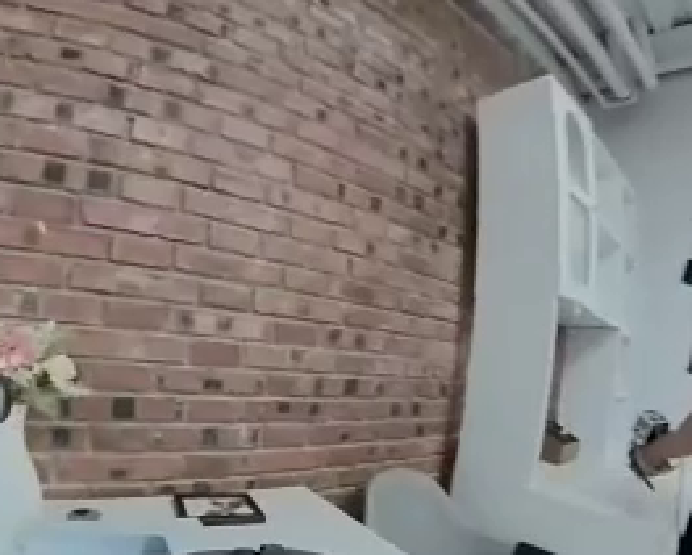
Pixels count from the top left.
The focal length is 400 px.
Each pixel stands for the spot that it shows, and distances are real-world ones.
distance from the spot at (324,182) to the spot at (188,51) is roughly 439 millimetres
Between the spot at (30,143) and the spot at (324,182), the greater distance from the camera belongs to the spot at (324,182).
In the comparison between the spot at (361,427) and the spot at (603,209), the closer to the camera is the spot at (361,427).
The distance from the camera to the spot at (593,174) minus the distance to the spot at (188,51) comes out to 525 millimetres.
